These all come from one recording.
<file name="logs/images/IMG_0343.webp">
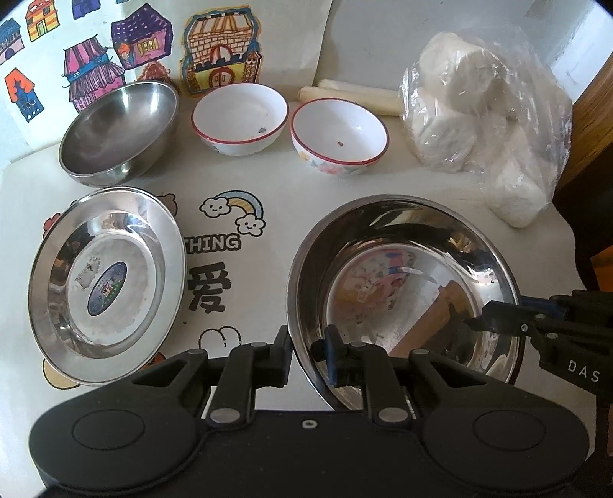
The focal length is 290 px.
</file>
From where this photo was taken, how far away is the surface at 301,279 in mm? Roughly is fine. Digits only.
166

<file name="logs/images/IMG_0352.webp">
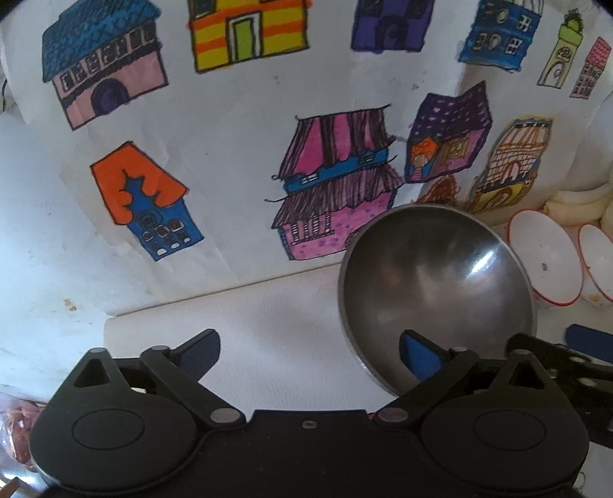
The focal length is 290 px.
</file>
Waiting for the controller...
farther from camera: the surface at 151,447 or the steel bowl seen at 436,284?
steel bowl seen at 436,284

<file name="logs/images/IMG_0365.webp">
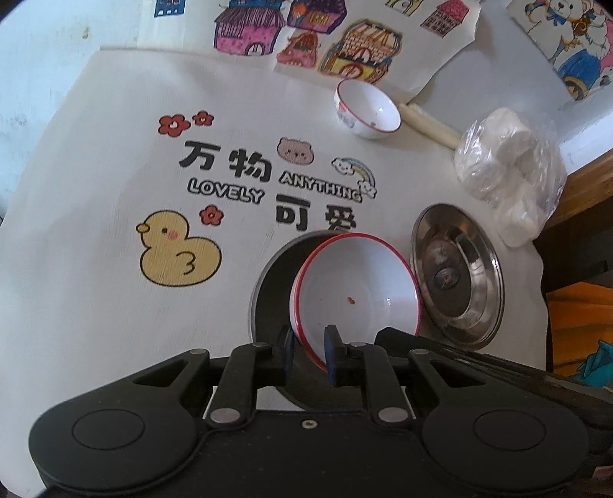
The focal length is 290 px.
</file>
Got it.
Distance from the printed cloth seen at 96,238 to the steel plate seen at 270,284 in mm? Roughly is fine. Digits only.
147

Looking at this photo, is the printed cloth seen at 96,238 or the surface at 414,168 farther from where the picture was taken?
surface at 414,168

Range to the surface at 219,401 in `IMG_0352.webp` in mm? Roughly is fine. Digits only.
64

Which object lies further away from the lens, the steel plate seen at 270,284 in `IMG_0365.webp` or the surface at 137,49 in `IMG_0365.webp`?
surface at 137,49 in `IMG_0365.webp`

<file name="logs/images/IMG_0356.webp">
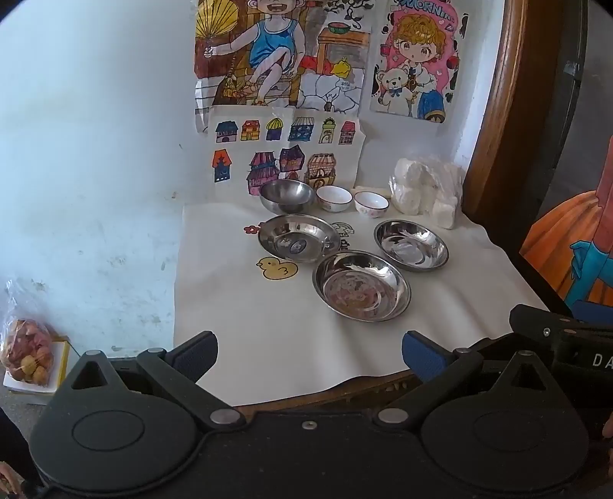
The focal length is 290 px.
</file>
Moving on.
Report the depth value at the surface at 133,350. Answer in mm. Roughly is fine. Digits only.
921

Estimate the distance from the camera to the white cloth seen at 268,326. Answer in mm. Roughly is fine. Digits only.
419

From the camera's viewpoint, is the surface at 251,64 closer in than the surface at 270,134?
Yes.

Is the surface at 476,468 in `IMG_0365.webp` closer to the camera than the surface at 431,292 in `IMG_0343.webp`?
Yes.

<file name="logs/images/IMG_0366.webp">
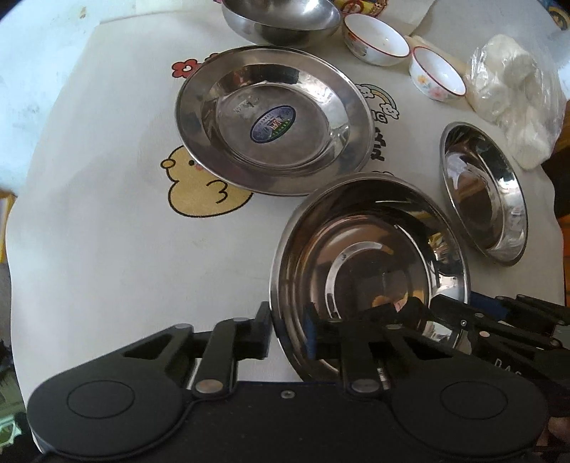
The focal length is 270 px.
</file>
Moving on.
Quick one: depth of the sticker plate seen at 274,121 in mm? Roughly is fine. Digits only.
210

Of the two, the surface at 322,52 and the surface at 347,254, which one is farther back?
surface at 322,52

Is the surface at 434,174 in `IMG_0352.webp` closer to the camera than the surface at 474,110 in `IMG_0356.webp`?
Yes.

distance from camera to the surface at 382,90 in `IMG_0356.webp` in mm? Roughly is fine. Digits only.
595

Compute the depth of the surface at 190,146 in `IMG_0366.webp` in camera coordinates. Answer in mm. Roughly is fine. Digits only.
164

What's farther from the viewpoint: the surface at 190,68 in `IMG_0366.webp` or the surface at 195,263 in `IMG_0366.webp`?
surface at 190,68 in `IMG_0366.webp`

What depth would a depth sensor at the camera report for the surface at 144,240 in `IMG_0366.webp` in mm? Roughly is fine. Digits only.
168

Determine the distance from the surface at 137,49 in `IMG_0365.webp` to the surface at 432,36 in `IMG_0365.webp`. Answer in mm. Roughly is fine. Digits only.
370

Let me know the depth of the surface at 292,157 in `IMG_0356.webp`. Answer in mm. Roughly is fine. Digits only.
657

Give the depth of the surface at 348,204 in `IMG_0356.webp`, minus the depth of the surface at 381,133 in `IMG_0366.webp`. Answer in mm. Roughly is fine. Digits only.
434

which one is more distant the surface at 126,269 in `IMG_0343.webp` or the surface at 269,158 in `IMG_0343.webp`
surface at 269,158 in `IMG_0343.webp`

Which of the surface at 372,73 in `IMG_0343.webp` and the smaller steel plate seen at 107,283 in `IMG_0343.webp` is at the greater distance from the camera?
surface at 372,73 in `IMG_0343.webp`

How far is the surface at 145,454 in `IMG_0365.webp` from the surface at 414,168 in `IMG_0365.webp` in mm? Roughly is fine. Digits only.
388

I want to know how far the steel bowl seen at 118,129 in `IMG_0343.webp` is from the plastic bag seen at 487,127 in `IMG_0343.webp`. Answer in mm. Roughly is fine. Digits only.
366

